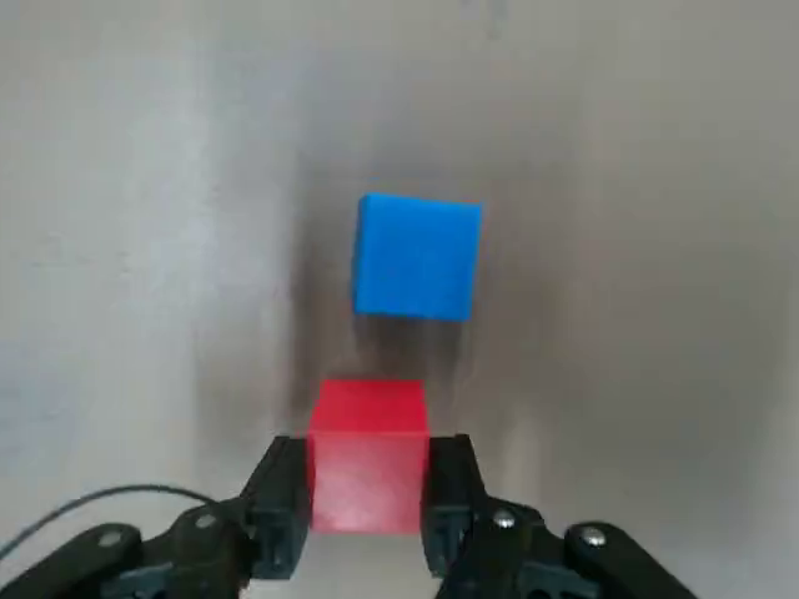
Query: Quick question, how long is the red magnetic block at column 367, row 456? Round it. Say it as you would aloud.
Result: Five centimetres.
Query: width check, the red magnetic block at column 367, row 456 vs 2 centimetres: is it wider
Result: Yes.
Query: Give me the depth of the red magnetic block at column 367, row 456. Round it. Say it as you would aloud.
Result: Thirteen centimetres.
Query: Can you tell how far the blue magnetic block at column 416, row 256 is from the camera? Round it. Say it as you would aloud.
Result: Fourteen centimetres.
